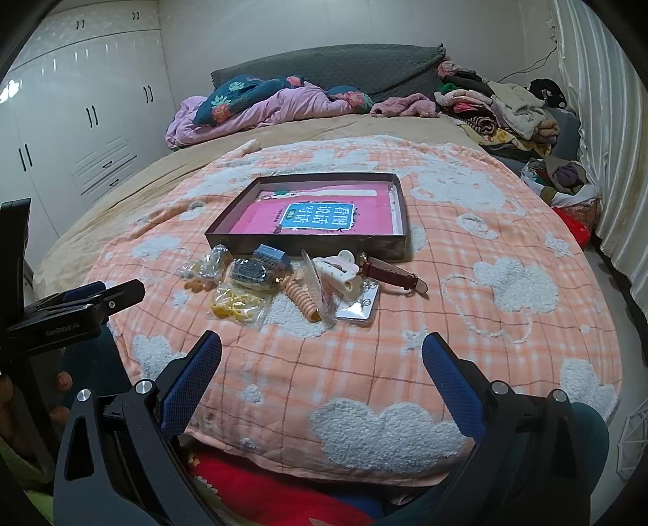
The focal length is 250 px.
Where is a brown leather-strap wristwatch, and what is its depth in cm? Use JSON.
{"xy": [374, 269], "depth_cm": 29.0}
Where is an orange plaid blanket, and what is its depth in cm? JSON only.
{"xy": [345, 402], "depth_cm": 20.7}
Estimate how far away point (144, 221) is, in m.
0.522
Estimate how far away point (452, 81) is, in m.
1.251
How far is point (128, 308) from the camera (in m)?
0.321
